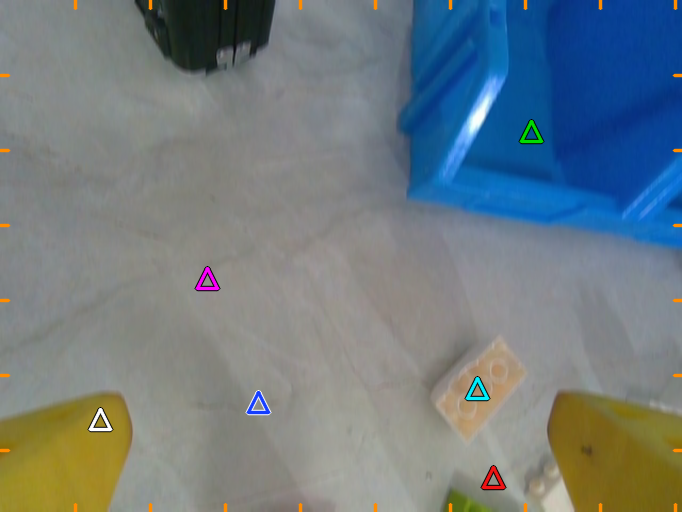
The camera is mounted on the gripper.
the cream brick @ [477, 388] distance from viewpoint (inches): 10
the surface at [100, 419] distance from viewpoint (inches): 3
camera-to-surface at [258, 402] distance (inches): 10
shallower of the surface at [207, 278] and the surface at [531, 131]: surface at [207, 278]
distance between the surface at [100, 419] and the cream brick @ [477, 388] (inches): 9
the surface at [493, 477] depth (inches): 11
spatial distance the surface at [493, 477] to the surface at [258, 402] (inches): 7
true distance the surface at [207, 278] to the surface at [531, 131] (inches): 11
